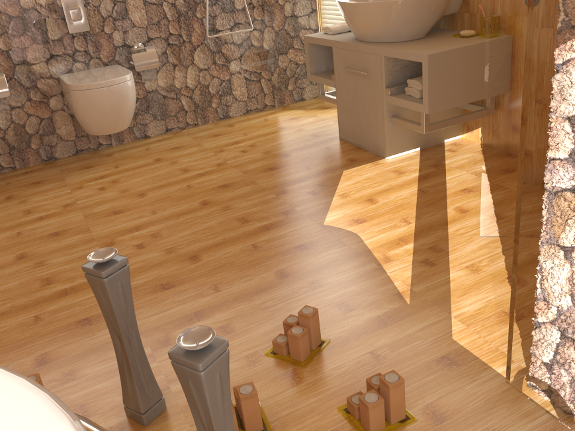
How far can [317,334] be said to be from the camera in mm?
1696

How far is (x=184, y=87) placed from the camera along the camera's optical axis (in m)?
3.92

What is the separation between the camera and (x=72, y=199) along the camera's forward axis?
10.0 ft

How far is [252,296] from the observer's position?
6.57 feet

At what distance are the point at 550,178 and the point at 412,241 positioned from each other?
1.06 m

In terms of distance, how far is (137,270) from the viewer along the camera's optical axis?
2268 millimetres

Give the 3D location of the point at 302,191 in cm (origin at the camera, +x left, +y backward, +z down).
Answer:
(-7, -280, -12)

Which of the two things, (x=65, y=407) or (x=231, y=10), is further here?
(x=231, y=10)

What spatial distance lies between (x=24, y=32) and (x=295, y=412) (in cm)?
291

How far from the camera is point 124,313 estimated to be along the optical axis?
4.56ft

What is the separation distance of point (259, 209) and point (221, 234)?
26cm

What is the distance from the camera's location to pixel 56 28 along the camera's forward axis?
346cm

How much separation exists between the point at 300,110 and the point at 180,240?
1977 millimetres

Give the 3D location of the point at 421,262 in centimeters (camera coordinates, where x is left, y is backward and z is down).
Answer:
(-47, -208, 17)

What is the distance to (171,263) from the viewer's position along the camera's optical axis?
7.51 ft

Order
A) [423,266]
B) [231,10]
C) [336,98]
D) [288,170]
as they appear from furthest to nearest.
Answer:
[231,10] → [336,98] → [288,170] → [423,266]

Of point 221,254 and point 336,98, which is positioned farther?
point 336,98

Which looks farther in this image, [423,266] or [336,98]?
[336,98]

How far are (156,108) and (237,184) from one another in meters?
1.23

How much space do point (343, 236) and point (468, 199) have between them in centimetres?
60

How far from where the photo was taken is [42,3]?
3385mm

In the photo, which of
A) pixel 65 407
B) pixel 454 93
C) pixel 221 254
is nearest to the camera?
pixel 65 407

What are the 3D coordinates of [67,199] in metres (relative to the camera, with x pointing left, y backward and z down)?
(1.15, -3.06, -0.08)
